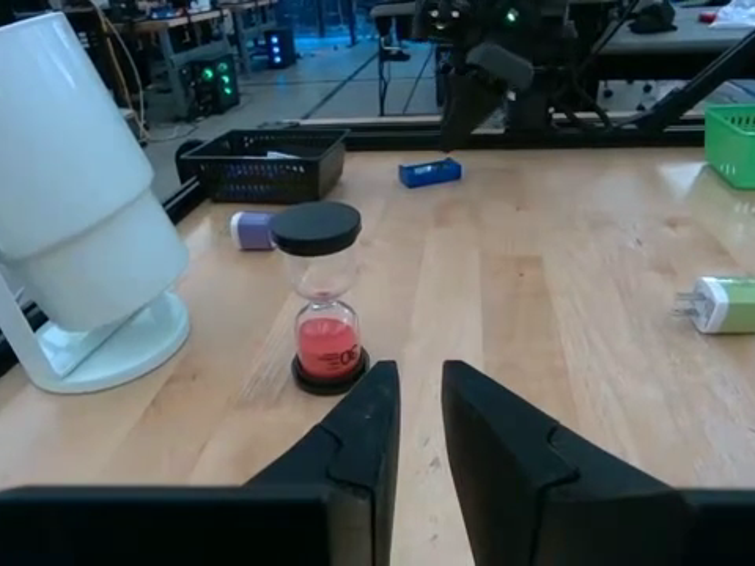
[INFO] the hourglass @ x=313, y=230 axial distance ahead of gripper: 0.137 metres
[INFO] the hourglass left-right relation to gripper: left
